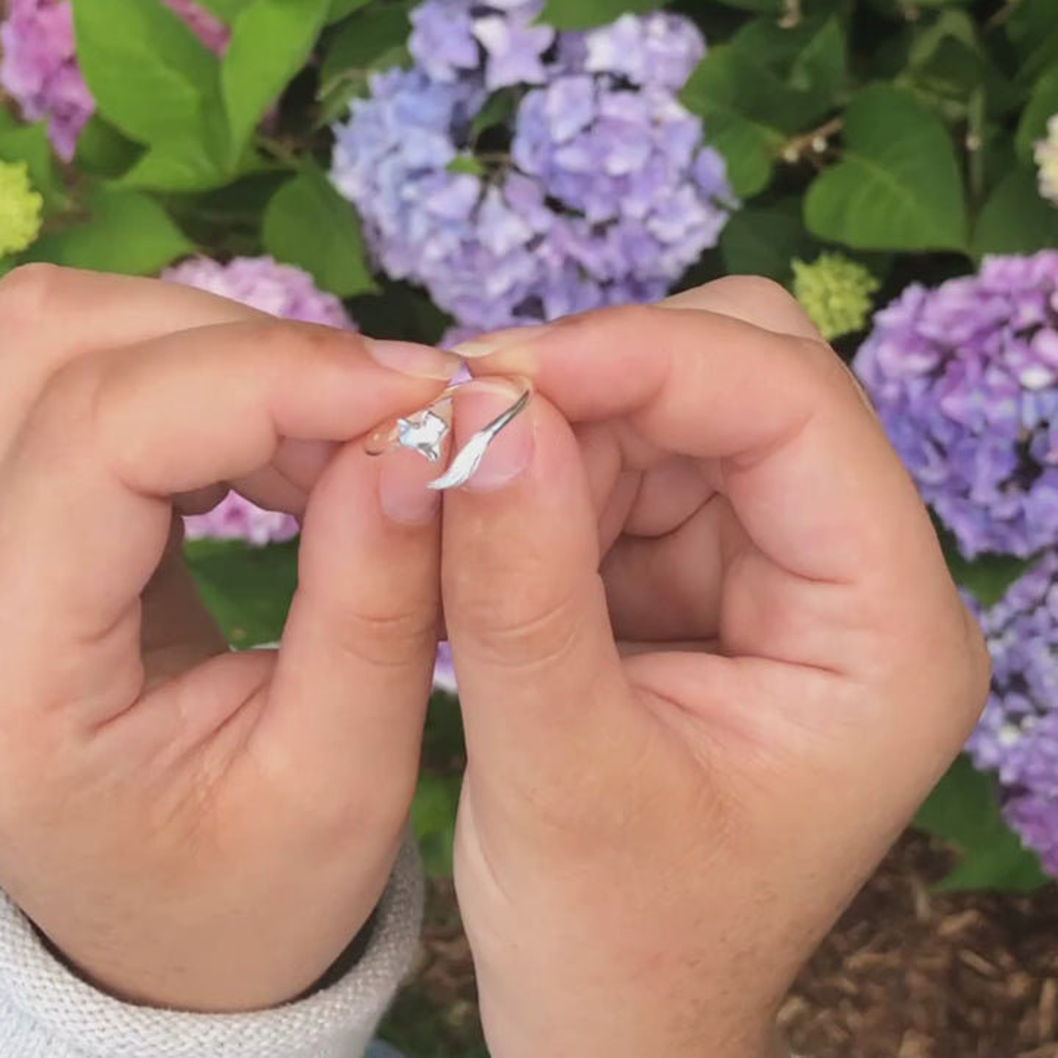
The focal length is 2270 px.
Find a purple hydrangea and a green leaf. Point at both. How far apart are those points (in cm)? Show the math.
Purple hydrangea: pixel (274, 301), depth ≈ 78.7 cm
Green leaf: pixel (764, 94), depth ≈ 77.3 cm
Offset across the image ≈ 18.3 cm
Depth offset = 78.7 - 77.3 = 1.4 cm
Straight-line distance = sqrt(offset across the image^2 + depth offset^2) = sqrt(18.3^2 + 1.4^2) = 18.4 cm
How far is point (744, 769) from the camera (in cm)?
52.1
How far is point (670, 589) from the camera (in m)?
0.604
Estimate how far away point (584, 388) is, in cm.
49.3
